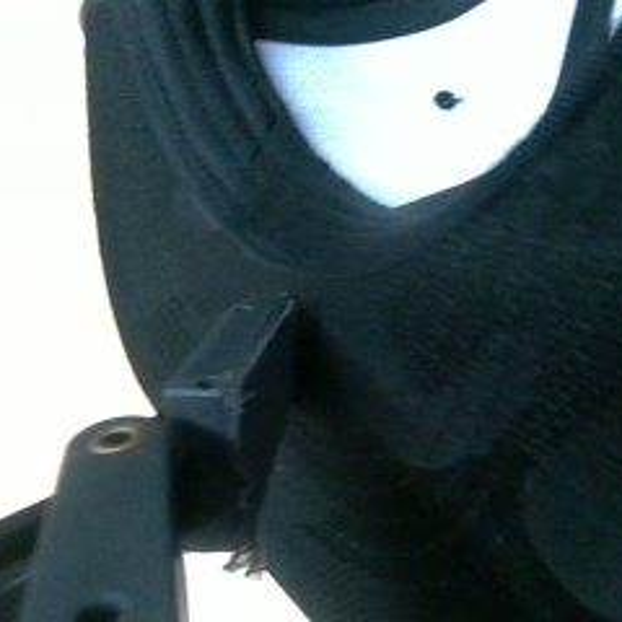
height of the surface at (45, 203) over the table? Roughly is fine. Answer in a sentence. It's 0 inches up.
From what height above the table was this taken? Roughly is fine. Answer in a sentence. The camera is at 5 inches.
